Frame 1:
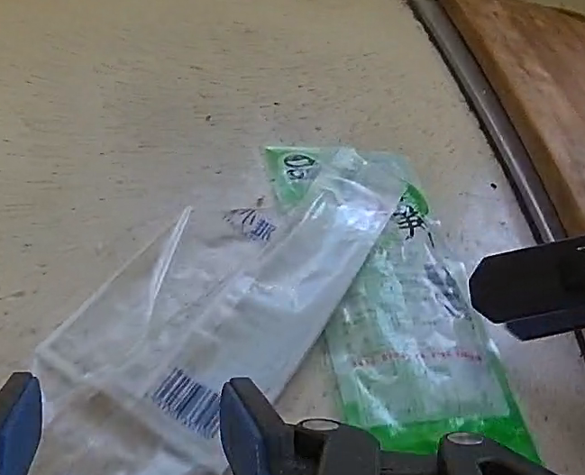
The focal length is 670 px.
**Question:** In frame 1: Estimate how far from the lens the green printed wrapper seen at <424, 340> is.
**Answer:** That's 235mm.

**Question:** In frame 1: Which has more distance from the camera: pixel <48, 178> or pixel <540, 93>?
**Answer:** Pixel <540, 93> is deeper.

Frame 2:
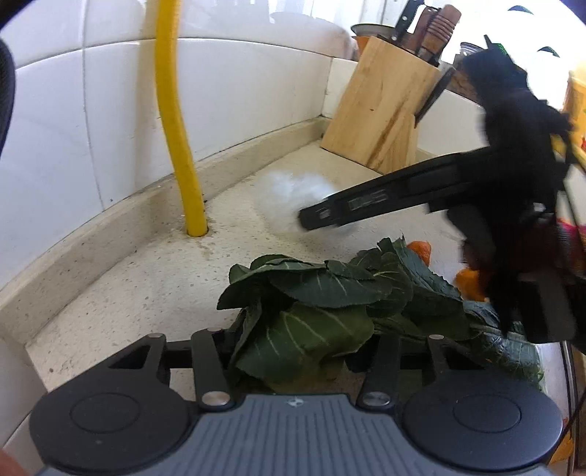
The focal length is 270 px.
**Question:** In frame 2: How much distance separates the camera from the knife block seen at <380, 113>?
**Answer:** Depth: 359mm.

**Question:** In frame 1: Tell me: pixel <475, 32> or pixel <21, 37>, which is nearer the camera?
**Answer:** That's pixel <21, 37>.

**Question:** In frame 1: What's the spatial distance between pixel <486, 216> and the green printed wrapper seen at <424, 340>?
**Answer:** approx 95mm

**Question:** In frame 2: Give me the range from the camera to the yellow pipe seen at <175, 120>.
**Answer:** Close to 178mm.

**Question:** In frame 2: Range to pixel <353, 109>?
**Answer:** Roughly 381mm from the viewpoint.

